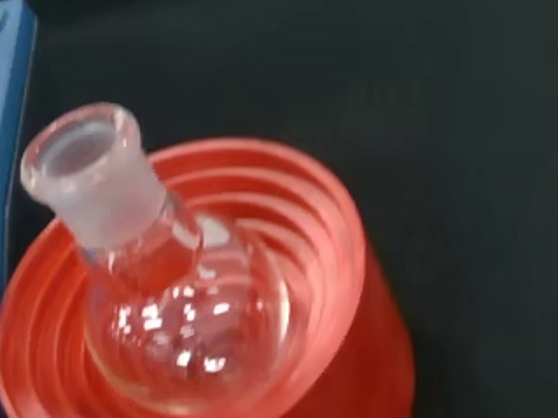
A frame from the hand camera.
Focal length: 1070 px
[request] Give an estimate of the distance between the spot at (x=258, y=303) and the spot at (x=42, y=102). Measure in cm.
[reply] 12.5 centimeters
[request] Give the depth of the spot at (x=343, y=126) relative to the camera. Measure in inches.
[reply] 13.3 inches
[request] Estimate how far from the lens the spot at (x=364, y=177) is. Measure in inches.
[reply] 12.7 inches
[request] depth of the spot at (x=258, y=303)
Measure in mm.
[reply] 252 millimeters
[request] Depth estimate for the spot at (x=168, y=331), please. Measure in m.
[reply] 0.246 meters
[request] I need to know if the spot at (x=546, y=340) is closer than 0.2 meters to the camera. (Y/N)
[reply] N
